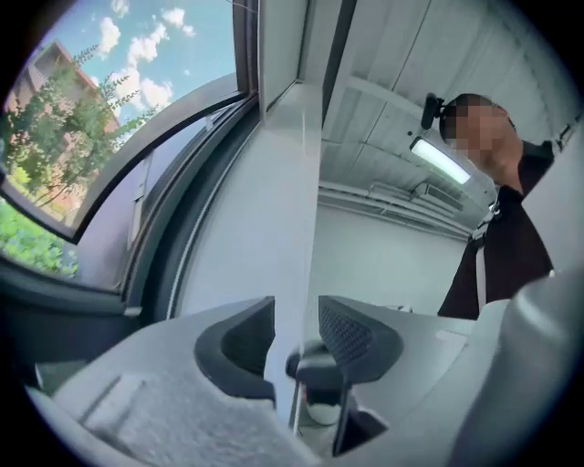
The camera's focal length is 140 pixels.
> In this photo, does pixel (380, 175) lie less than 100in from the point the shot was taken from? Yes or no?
Yes.
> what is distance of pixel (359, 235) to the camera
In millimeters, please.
Roughly 1980mm from the viewpoint.
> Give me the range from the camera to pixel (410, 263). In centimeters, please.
187.8cm.
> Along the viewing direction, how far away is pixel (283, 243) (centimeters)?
25.5cm or so.
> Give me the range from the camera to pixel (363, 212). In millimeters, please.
2085mm, roughly.
